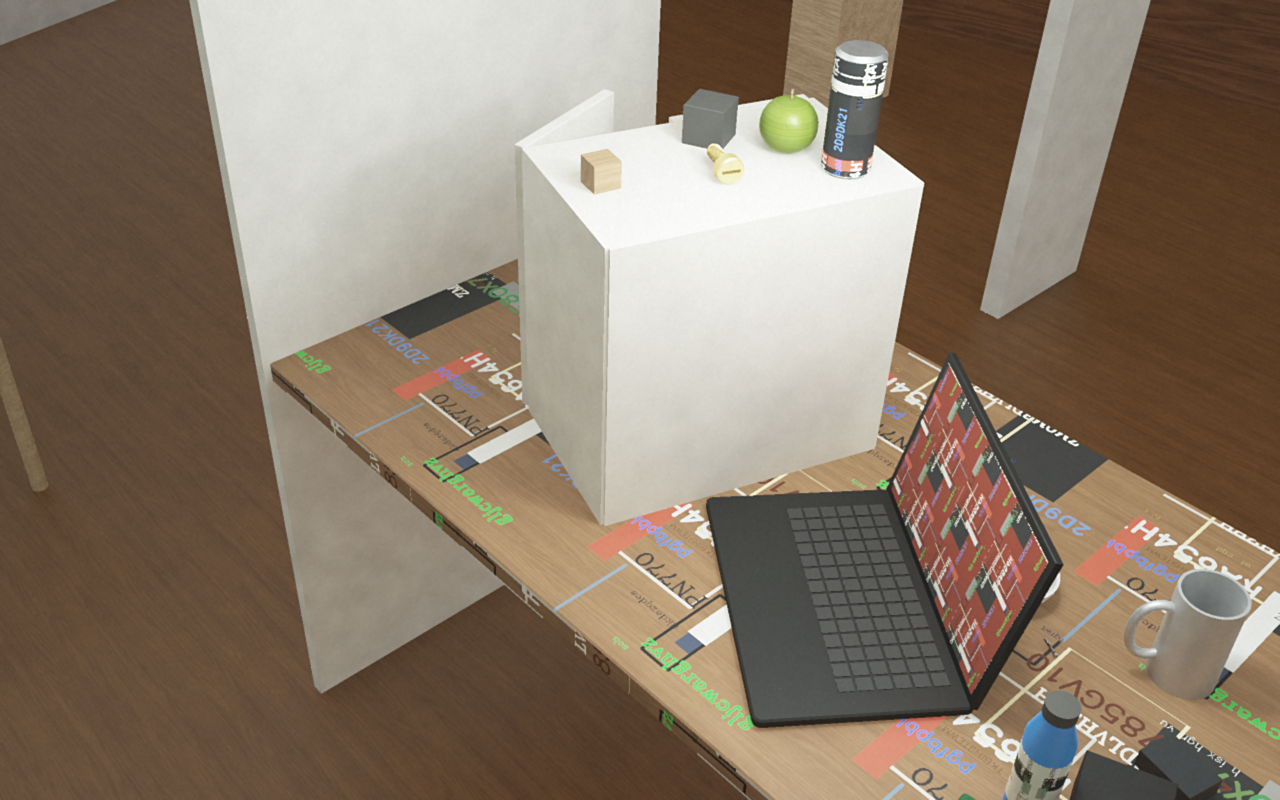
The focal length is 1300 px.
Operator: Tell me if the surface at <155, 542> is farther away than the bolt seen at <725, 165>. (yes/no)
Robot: Yes
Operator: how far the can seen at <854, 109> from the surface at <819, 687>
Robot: 1.9 ft
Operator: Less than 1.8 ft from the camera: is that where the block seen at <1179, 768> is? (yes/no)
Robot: No
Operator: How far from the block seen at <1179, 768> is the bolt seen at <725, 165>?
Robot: 2.4 ft
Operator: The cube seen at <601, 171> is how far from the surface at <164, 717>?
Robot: 4.0 ft
